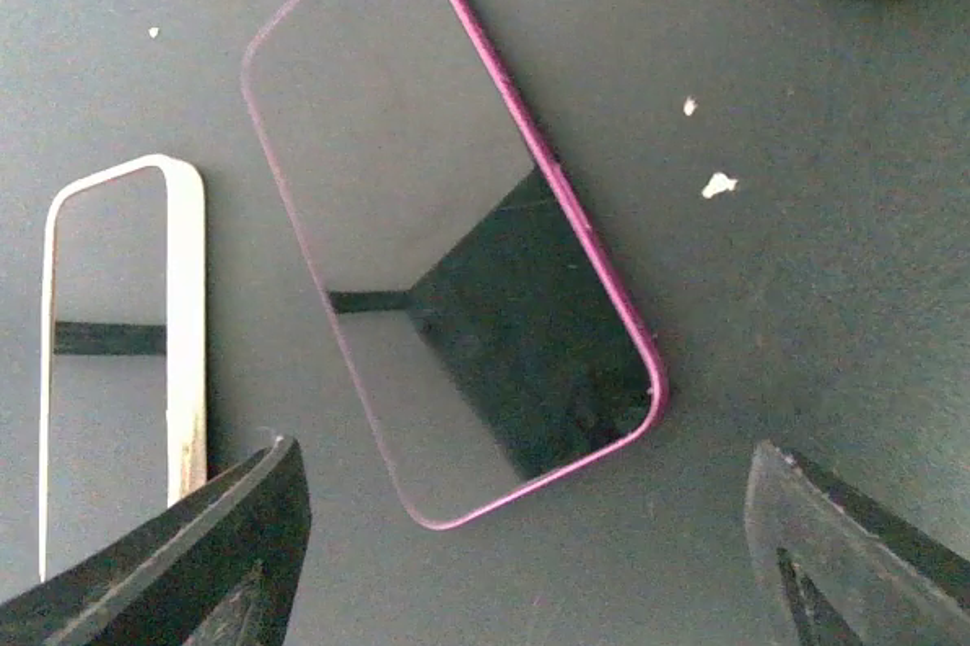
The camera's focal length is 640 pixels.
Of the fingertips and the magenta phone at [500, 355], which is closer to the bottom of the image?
The fingertips.
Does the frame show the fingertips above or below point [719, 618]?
Above.
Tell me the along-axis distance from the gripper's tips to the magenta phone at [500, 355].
Roughly 1.8 inches.
